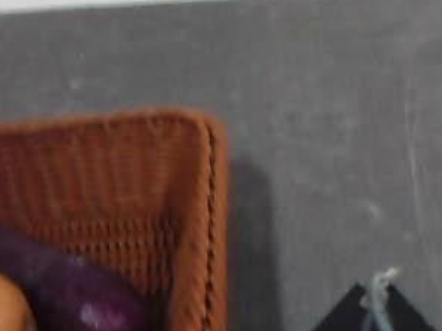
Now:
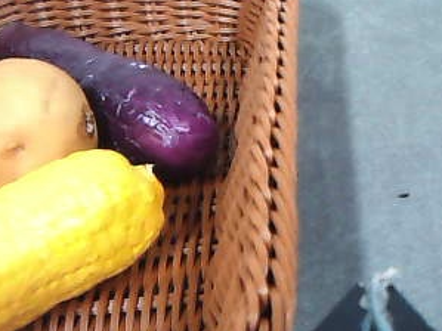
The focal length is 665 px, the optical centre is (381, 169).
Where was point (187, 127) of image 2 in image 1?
[122, 320]
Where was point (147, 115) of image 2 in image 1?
[84, 313]
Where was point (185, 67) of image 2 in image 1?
[120, 241]
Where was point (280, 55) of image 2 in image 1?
[209, 246]
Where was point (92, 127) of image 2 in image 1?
[32, 328]
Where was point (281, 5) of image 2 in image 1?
[210, 192]
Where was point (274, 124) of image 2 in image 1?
[204, 322]
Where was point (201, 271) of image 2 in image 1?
out of view
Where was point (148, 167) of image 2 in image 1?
out of view
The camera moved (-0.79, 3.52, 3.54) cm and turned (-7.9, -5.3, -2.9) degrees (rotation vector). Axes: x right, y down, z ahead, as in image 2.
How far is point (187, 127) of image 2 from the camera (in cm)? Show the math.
Match in image 1: (122, 320)
Lens distortion: small
Corrected for the turn = (122, 320) rotated by (7.9, 5.3, 2.9) degrees = (190, 212)
Parallax in y = 212 − 127 = 85 px
Pixels from centre = 212 − 169 = 43 px
Depth = (focal length × move down − pixels from centre × move ahead) / parallax = (665 × 3.52 − 43 × 3.54) / 85 = (2340.8 − 152.22) / 85 = 2188.58 / 85 = 25.7 cm
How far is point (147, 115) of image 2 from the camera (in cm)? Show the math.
Match in image 1: (84, 313)
Lens distortion: small
Corrected for the turn = (84, 313) rotated by (7.9, 5.3, 2.9) degrees = (155, 203)
Parallax in y = 203 − 115 = 88 px
Pixels from centre = 203 − 169 = 34 px
Depth = (focal length × move down − pixels from centre × move ahead) / parallax = (665 × 3.52 − 34 × 3.54) / 88 = (2340.8 − 120.36) / 88 = 2220.44 / 88 = 25.2 cm
